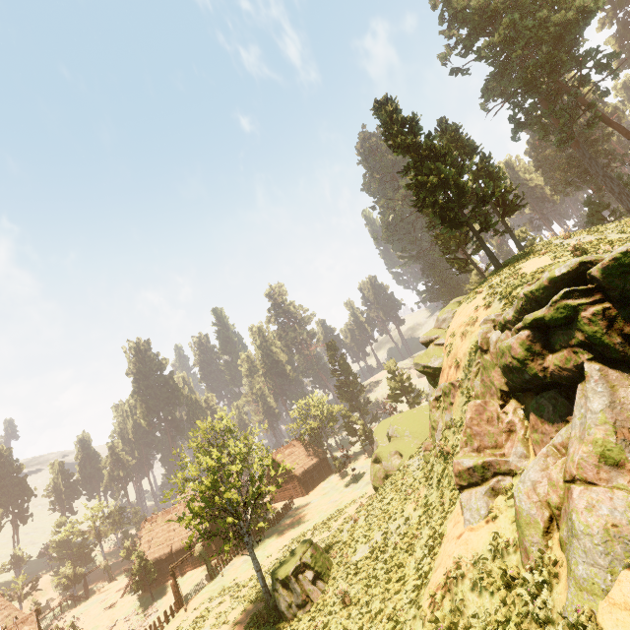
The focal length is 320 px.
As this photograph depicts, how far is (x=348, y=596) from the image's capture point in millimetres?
14875

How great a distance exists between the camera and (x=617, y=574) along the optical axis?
19.2ft

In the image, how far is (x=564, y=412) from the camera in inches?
384

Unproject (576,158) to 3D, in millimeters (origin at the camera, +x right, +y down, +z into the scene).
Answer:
(38710, -23109, 46656)

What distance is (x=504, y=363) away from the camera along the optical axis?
1100 centimetres

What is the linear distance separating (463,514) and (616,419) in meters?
6.56

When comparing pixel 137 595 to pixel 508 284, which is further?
pixel 137 595

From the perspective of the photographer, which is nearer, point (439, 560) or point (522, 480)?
point (522, 480)

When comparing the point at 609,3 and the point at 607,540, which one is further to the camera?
the point at 609,3

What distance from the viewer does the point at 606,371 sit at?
7887 mm

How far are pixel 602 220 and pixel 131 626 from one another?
74861 mm

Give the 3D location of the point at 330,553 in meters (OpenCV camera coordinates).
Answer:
(0.99, 15.54, 20.50)

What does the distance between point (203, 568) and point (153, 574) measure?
21.6ft

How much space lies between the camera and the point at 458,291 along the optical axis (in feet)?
236

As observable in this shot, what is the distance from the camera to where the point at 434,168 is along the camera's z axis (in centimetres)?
2208

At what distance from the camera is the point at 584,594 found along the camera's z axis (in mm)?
5980

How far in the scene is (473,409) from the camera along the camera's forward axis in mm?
13188

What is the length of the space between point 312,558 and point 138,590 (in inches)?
1481

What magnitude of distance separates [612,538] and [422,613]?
7487 mm

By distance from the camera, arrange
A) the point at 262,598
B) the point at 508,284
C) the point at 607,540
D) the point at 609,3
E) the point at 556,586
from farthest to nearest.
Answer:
the point at 609,3, the point at 262,598, the point at 508,284, the point at 556,586, the point at 607,540

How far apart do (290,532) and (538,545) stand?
34846mm

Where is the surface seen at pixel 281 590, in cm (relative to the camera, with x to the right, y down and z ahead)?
(-190, 1541, 1764)

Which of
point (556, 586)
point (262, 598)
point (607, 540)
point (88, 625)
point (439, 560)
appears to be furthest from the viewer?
point (88, 625)
